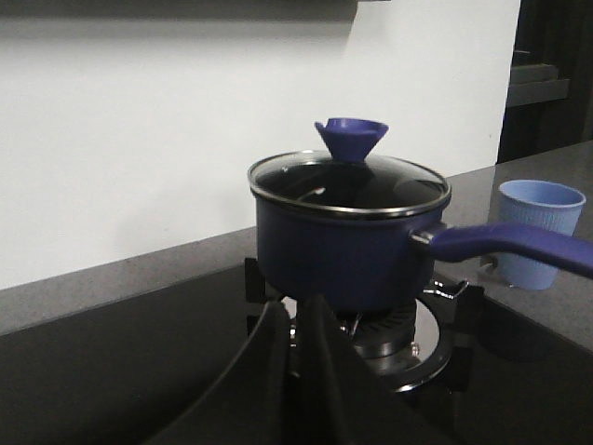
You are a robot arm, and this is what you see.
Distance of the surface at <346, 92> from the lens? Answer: It's 67.0 centimeters away.
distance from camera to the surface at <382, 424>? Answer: Somewhere near 6.7 centimeters.
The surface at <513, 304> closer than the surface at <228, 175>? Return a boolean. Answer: True
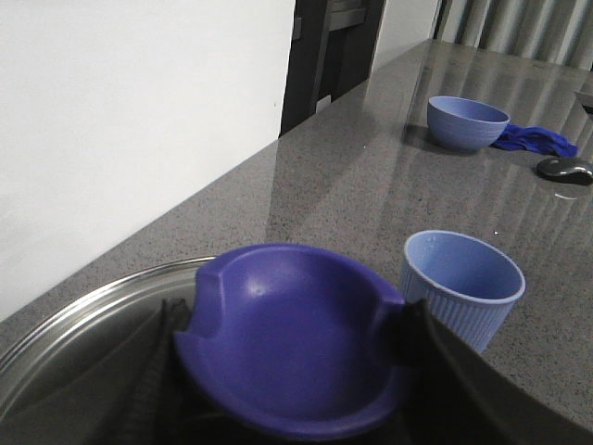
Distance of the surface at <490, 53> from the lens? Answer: It's 214.8 centimeters away.
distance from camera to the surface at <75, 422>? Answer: Somewhere near 7.1 centimeters.
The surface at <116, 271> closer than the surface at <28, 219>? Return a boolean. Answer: False
